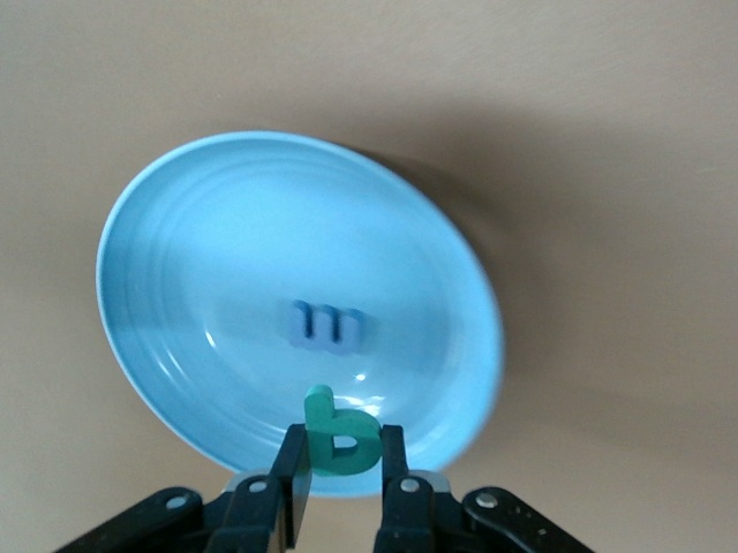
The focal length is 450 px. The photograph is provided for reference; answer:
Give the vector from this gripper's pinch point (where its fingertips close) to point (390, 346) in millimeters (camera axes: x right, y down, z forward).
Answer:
(19, -30, 58)

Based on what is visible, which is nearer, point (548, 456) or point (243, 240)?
point (243, 240)

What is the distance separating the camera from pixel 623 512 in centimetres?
25.0

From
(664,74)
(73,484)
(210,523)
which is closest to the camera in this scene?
(210,523)

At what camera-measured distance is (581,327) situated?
8.14 inches

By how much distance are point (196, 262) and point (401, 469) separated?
15.0cm

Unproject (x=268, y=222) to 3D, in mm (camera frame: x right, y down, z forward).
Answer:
(-49, -27, 208)

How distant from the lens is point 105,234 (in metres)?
0.20

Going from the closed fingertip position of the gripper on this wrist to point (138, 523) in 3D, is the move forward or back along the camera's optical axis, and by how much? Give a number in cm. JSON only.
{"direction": "back", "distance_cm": 6.4}

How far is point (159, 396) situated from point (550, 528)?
21.8 cm

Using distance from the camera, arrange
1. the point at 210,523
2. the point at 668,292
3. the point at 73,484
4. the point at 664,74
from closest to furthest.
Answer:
the point at 210,523, the point at 664,74, the point at 668,292, the point at 73,484

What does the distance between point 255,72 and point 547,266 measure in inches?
5.92

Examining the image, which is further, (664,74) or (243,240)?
(243,240)

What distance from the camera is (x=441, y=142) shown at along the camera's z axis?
18.3 cm

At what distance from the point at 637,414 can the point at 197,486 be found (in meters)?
0.28

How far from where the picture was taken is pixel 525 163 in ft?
0.59

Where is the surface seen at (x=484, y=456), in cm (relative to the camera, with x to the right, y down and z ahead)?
(6.3, 9.9, 25.1)

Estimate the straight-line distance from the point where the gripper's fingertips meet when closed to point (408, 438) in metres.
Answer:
0.08

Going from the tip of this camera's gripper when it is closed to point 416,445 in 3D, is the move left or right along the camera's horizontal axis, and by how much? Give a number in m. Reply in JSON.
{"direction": "right", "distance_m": 0.034}

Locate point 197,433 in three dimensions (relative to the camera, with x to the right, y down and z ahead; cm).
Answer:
(-10.0, 8.7, 25.4)

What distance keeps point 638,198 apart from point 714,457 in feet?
0.48

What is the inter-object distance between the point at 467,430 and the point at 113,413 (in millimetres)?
233

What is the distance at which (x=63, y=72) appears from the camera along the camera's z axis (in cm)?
20.1

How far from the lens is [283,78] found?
184mm

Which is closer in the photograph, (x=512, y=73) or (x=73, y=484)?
(x=512, y=73)

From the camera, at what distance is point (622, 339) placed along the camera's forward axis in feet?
0.68

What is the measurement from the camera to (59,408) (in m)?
0.30
